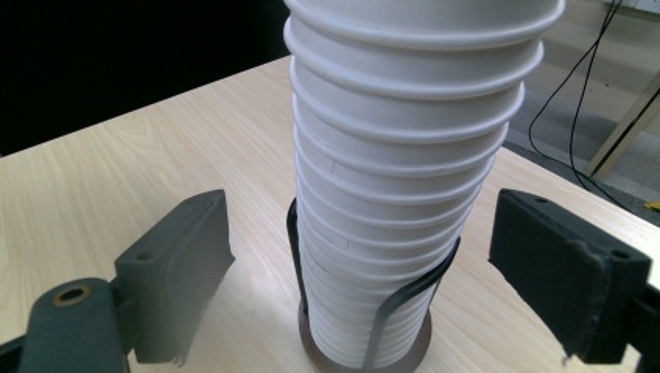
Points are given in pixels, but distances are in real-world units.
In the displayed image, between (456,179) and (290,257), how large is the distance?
0.233 metres

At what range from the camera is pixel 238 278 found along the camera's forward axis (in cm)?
31.1

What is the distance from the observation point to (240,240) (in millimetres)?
341

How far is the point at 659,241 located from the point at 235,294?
0.421 m

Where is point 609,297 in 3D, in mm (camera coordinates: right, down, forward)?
(54, 22, 65)

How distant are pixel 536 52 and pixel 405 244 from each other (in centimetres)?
8.2

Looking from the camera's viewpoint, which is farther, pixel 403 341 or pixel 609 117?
pixel 609 117

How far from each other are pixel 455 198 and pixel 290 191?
275 mm

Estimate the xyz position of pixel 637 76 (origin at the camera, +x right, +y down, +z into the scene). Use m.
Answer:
(0.982, -0.349, 1.073)

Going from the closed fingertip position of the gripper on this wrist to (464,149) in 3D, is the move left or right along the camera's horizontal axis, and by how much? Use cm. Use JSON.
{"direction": "right", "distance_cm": 3.5}

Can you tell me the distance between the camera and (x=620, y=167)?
1322mm

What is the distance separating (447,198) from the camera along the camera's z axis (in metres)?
0.123

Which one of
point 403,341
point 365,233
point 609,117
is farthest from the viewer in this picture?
point 609,117

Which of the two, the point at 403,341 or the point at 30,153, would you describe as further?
the point at 30,153

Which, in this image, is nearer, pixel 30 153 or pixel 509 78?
pixel 509 78

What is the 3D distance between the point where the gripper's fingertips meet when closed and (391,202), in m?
0.017

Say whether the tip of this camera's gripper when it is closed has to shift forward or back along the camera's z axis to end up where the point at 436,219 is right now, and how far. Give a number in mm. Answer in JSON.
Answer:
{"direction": "forward", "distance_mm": 20}

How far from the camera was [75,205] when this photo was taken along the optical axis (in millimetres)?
375

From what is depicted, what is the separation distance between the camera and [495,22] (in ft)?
0.267

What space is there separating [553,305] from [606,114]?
4.795ft

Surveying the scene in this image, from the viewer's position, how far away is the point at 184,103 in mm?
518

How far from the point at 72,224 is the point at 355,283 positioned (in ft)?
1.128

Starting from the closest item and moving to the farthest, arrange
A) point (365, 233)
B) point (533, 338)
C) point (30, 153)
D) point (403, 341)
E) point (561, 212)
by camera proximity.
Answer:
point (561, 212) → point (365, 233) → point (403, 341) → point (533, 338) → point (30, 153)

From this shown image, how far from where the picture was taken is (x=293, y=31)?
4.17 inches

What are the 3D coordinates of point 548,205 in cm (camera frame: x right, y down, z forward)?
(5.5, 0.5, 8.5)

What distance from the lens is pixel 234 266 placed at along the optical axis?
1.048 ft

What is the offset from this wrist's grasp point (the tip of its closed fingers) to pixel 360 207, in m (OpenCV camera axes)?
(0.003, 0.002, 0.018)
